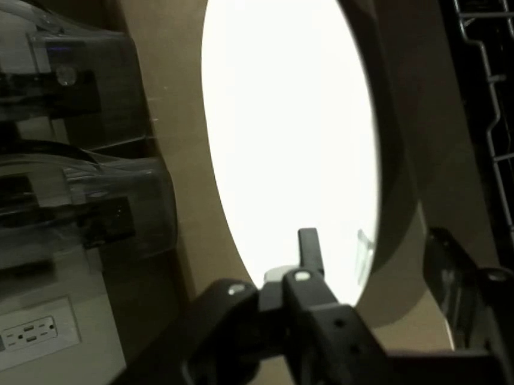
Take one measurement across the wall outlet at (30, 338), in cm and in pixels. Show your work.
True size ~ 7.8 cm
Endpoints: (21, 309), (37, 358)
Size in pixels = sqrt((37 - 21)**2 + (358 - 309)**2) = 52 px
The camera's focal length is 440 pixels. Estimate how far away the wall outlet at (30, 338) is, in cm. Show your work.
Depth = focal length * true size / size in pixels = 440 * 7.8 / 52 = 66.0 cm
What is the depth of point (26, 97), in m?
0.563
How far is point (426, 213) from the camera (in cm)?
19.1
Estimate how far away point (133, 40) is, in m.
0.597
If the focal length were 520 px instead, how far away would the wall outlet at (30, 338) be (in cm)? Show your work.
Depth = focal length * true size / size in pixels = 520 * 7.8 / 52 = 78.0 cm
